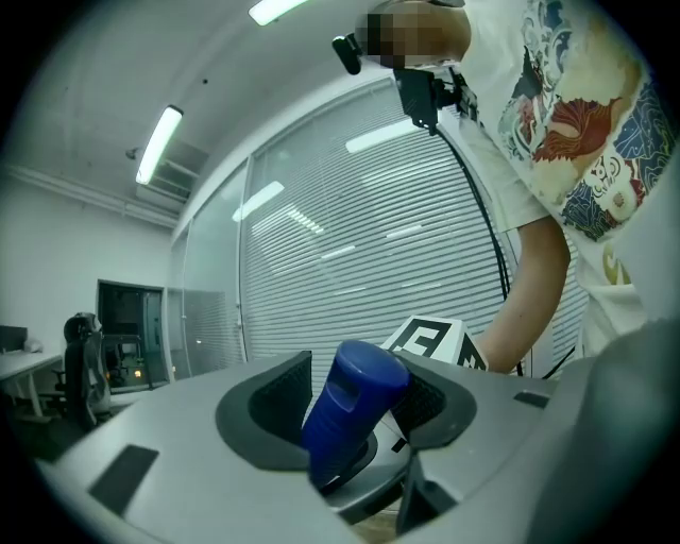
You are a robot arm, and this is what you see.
What's the camera-distance offset of point <242, 308> beyond point <371, 163>? [cm] Digits only.
19.9
Judging from the image, how far is point <457, 183> from point <470, 157>? [cm] Digits only.
14.5
Find out if point <316, 283> is farther than 160 centimetres from the camera
(yes/no)
No.
What's the camera depth reading for point <329, 325>? [cm] Digits only.
66.8
What depth would a depth sensor at the camera report for point <412, 173>? [cm] Digits only.
61.0
Say the depth of point <457, 183>. [cm] Digits only.
52.9
What distance separates point <470, 157> from the camera? [cm] Digits only.
48.9
